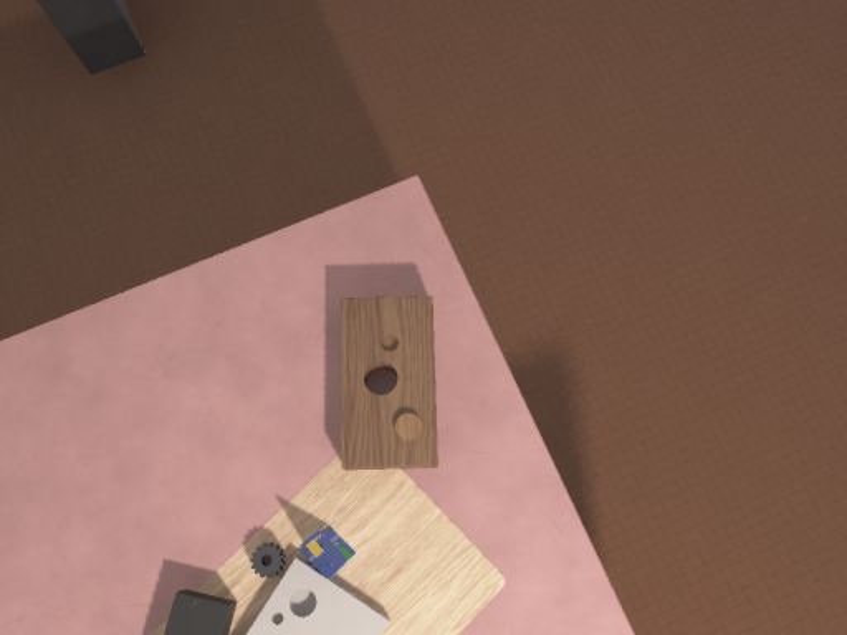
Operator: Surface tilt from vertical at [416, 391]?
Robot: 90°
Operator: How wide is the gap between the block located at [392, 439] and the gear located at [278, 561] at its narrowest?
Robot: 109 millimeters
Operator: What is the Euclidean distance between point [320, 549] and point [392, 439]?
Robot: 141 millimeters
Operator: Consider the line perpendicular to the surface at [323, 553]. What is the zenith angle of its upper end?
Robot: 59°
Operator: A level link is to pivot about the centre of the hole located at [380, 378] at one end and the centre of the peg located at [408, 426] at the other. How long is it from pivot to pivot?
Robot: 64 millimeters
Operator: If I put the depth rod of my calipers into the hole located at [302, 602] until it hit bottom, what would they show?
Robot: 16 millimeters
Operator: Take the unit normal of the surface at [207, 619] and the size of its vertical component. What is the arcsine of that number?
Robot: 90°
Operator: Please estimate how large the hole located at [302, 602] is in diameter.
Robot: 29 millimeters
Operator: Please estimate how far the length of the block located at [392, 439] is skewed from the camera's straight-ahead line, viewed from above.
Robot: 3°
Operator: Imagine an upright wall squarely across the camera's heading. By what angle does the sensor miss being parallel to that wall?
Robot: 75°
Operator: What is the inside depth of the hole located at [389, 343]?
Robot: 8 millimeters
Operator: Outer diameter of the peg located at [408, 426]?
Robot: 29 millimeters
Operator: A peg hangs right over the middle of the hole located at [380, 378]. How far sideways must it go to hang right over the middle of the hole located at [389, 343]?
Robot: 42 millimeters
